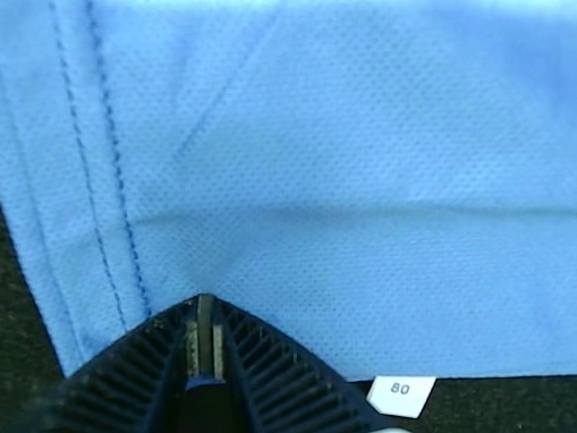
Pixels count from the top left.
camera-to-small white tag at 399,392 distance (inches): 5.7
proximity winner point 316,410 vs point 482,181: point 316,410
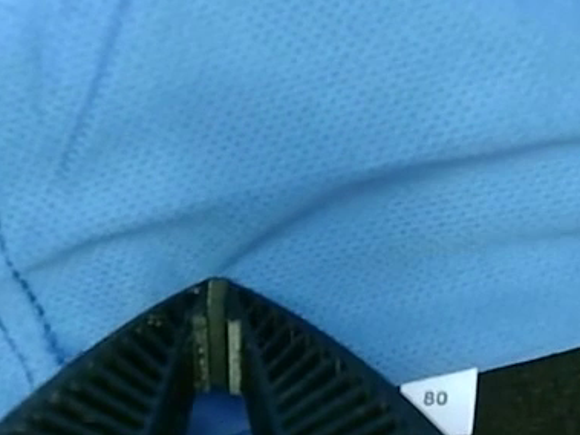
camera-to-small white tag at 436,400 distance (inches): 5.5
